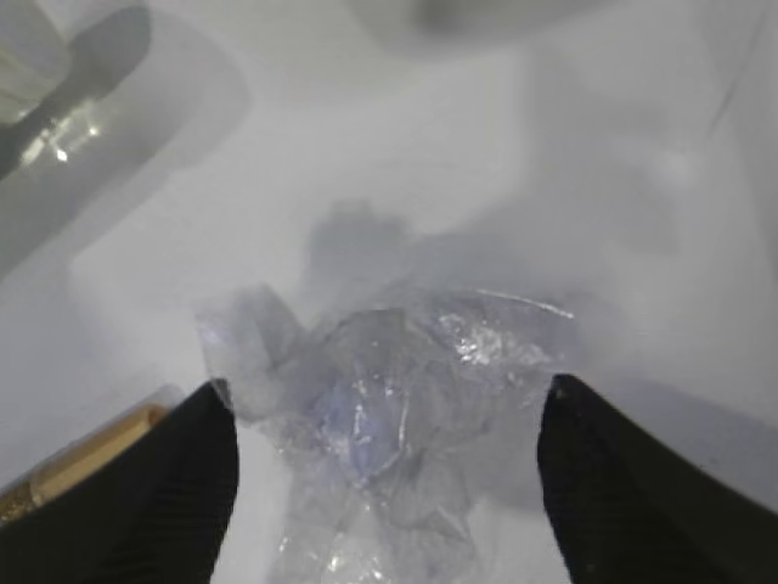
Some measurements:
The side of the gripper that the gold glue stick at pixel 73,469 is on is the left.
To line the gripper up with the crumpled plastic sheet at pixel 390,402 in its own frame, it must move 0.5 centimeters down.
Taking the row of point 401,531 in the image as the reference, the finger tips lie above it.
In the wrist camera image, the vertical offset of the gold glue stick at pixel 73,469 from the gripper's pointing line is 2.7 centimeters down.
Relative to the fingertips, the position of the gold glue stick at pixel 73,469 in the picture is lower.
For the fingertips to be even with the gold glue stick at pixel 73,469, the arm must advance 1.1 centimeters.
